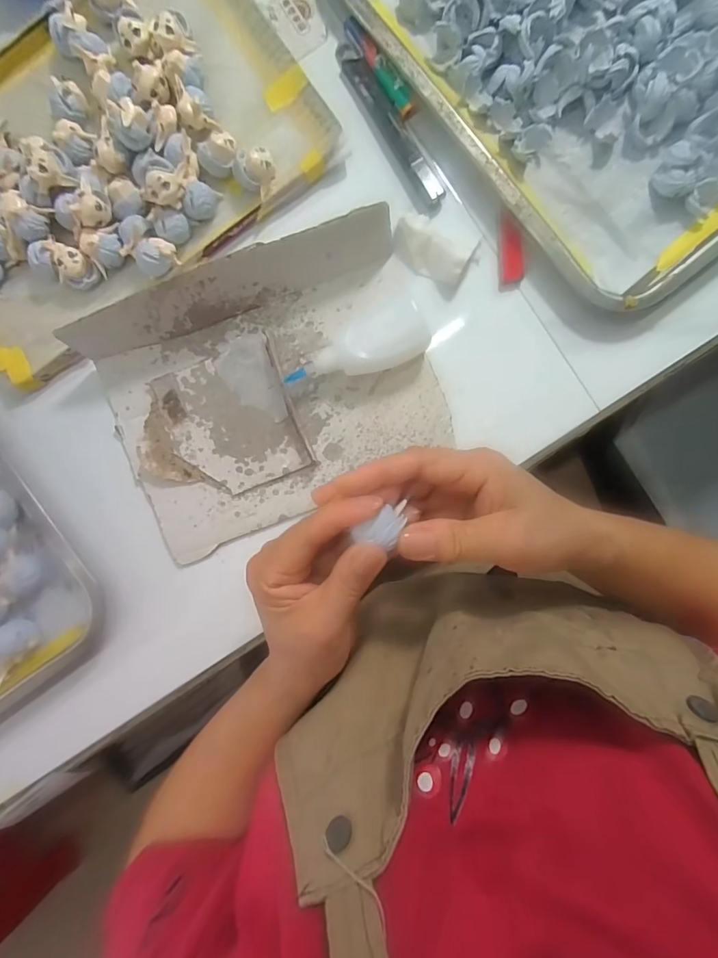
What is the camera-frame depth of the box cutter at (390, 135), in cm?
32.4
